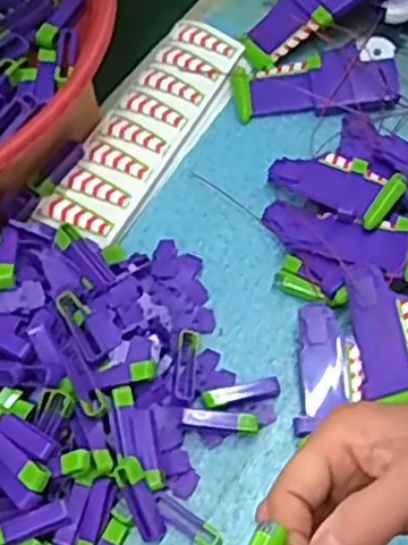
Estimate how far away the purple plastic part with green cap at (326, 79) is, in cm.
54.1
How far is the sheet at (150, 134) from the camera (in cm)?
52.0
